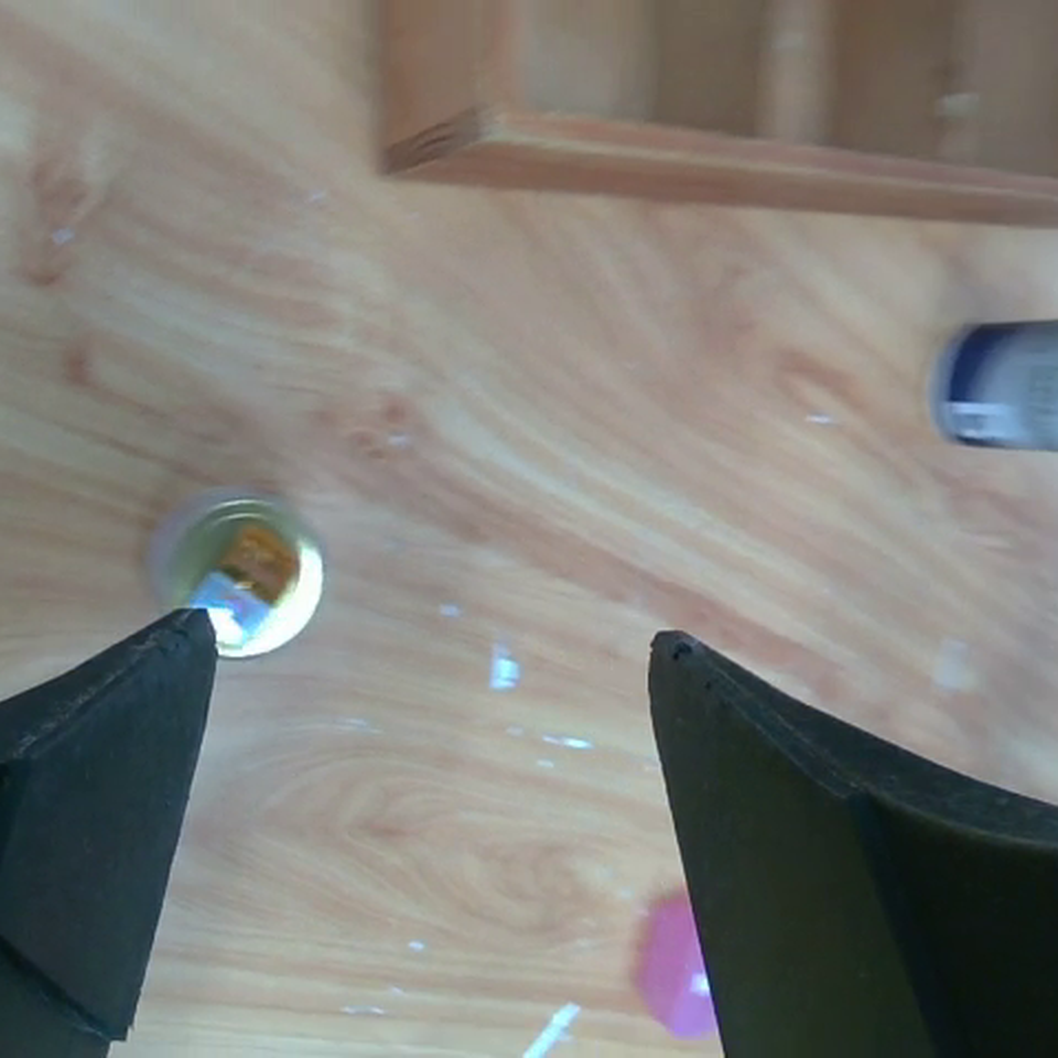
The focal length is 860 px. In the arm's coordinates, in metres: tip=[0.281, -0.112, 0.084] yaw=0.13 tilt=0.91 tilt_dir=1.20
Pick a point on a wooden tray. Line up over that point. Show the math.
Wooden tray: at (907, 109)
Going straight down, the gripper lands at: (294, 589)
Offset right in the image ~ 0.192 m
Offset up in the image ~ 0.141 m
Image right, in the arm's axes = (cos(yaw), sin(yaw)) = (cos(0.13), sin(0.13)) = (0.992, 0.130)
Image up, in the arm's axes = (-sin(yaw), cos(yaw)) = (-0.130, 0.992)
Move = offset right * image right + offset up * image up = 0.192 * (0.992, 0.130) + 0.141 * (-0.130, 0.992) = (0.172, 0.165) m
Goal = tip + move = (0.281, -0.112) + (0.172, 0.165) = (0.453, 0.053) m
Distance to move = sqrt(0.172**2 + 0.165**2) = 0.238 m
Lined up before moving (within 0.02 m)? 0.238 >= 0.02, so no
